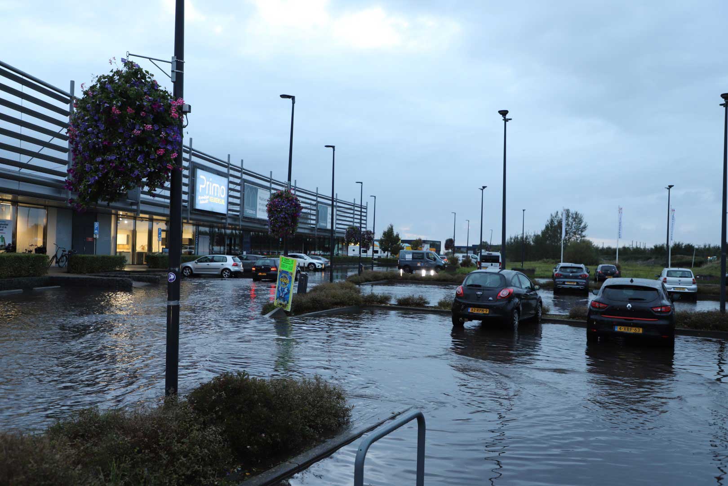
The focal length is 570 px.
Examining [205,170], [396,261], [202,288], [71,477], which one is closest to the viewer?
[71,477]

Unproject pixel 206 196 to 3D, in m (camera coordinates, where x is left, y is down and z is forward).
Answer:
(12.95, -3.79, 47.19)

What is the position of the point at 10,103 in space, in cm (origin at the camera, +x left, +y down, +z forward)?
(1723, -680, 2797)

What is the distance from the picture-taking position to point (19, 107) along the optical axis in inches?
1129

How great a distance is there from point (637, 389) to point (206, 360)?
21.5 ft

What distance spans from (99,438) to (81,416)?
414 mm

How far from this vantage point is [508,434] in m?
6.00

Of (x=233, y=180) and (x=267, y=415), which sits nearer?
(x=267, y=415)

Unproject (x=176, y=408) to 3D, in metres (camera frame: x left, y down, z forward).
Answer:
(1.62, 1.43, 4.98)

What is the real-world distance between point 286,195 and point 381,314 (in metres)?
10.0

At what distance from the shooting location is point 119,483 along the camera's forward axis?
365 cm

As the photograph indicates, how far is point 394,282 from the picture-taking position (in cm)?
3531

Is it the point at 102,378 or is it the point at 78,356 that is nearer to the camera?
the point at 102,378

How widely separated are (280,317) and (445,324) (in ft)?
14.6

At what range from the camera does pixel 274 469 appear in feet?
15.5

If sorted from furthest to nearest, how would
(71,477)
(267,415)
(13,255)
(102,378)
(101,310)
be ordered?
1. (13,255)
2. (101,310)
3. (102,378)
4. (267,415)
5. (71,477)

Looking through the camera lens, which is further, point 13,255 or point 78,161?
point 13,255

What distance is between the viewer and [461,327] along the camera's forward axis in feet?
48.3

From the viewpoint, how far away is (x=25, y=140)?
29203 mm

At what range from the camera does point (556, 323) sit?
1638 centimetres

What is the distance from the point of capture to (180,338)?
11656 mm

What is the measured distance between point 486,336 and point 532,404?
6.16 metres

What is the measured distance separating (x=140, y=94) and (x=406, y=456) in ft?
14.4
